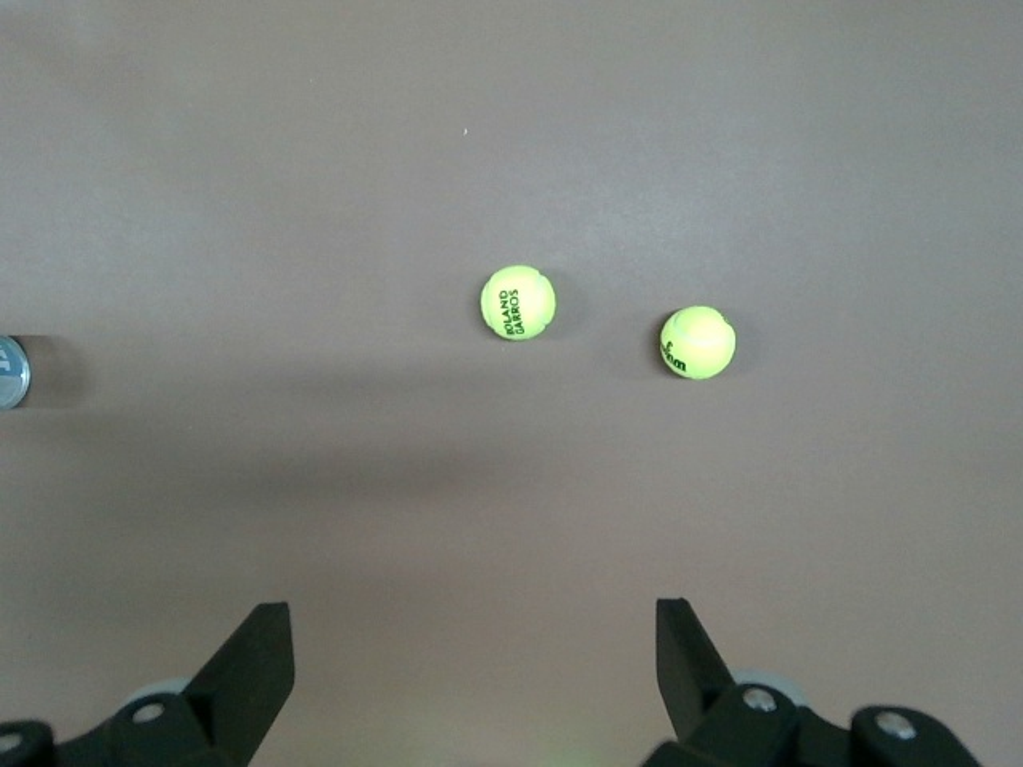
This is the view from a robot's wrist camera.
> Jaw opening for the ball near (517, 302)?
Looks like 6.7 centimeters.
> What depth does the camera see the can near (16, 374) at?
Roughly 61.4 centimeters from the viewpoint.
